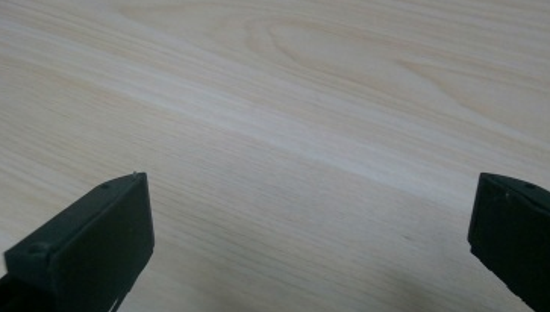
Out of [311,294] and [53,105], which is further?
[53,105]

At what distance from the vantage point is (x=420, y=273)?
0.113 m

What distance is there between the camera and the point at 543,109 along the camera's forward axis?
0.148 meters

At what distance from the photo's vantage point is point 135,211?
0.248 feet

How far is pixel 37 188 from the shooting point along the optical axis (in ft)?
0.435

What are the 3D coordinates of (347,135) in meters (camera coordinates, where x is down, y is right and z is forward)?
(-0.009, 0.032, 0.143)

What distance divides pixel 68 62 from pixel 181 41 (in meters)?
0.057

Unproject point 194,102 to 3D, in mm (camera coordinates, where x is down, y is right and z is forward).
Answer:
(-25, -37, 154)

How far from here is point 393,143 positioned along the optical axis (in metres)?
0.140

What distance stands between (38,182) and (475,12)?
0.233 metres

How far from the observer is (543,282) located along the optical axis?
2.61 inches

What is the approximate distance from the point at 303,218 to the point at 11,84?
0.156 m

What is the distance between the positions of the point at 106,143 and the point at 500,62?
192mm

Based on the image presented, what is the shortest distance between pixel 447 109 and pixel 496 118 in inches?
0.85

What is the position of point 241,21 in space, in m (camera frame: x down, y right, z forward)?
(-0.074, -0.018, 0.183)

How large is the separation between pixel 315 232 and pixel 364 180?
2.9 centimetres

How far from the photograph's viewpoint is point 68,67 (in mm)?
168

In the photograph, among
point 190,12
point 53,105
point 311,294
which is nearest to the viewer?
point 311,294

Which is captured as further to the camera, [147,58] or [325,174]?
[147,58]

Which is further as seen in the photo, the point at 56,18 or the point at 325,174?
the point at 56,18

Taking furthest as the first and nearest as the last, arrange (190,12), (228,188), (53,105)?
(190,12)
(53,105)
(228,188)

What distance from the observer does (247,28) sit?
18.0 cm

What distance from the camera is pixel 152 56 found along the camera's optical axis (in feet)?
0.558
